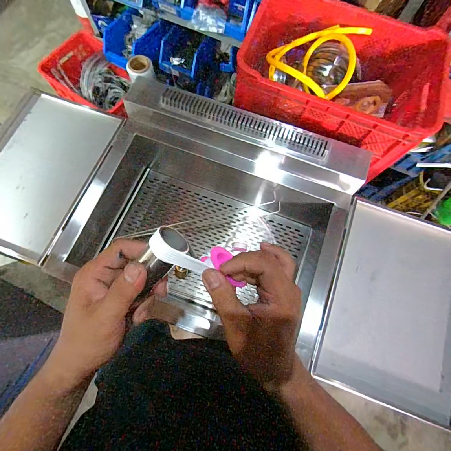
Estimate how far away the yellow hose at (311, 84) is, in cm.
73.0
